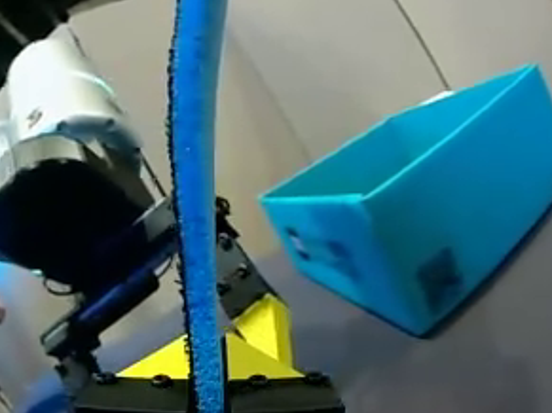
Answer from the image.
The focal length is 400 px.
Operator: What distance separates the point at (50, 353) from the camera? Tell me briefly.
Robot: Somewhere near 0.2 metres.
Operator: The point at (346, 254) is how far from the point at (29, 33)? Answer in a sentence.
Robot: My estimate is 6.6 metres.
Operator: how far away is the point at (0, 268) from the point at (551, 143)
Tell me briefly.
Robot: About 2.1 metres, straight-line.
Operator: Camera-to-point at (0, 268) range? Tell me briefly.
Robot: Estimated at 1.6 metres.
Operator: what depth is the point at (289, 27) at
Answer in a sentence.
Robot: The camera is 1.8 metres from the point at (289, 27).
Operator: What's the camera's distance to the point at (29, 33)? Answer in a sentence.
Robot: It's roughly 5.0 metres from the lens.
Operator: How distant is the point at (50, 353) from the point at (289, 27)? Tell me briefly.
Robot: ~1.9 metres
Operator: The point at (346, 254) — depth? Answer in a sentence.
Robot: The camera is 0.4 metres from the point at (346, 254).
